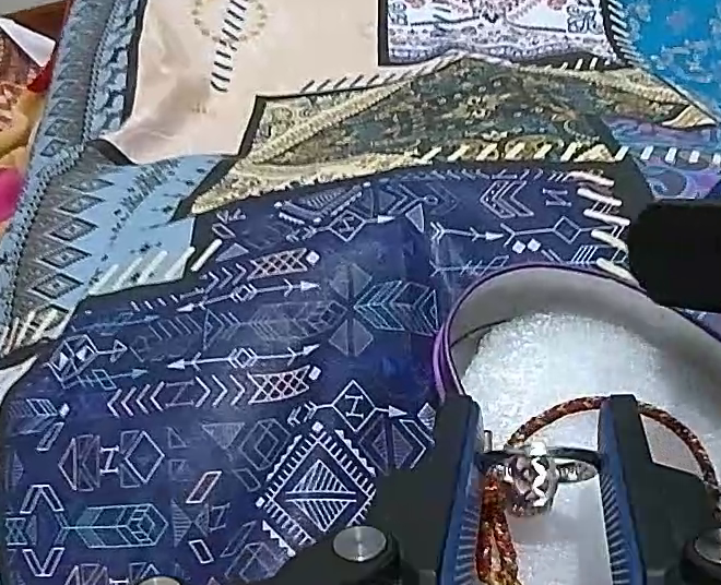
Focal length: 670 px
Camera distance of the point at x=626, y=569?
I'd say 3.0 inches.

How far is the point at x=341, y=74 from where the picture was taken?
The point at x=341, y=74 sits about 16.0 inches away.

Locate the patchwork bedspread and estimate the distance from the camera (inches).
x=281, y=333, 7.4 inches

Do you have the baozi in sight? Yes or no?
No.

